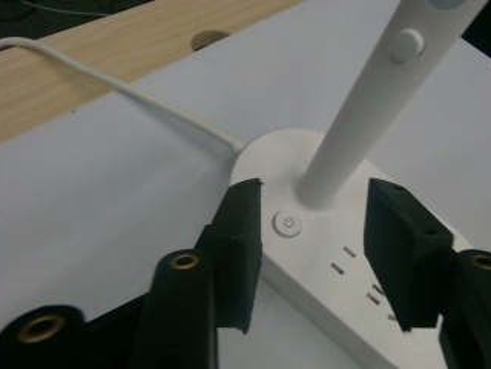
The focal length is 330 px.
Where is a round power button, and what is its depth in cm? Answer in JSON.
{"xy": [289, 223], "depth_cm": 18.3}
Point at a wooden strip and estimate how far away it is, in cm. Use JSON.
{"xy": [114, 53], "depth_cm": 28.0}
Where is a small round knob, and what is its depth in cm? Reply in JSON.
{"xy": [407, 43], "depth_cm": 10.2}
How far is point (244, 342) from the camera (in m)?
0.178
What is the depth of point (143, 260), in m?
0.186
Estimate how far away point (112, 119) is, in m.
0.227
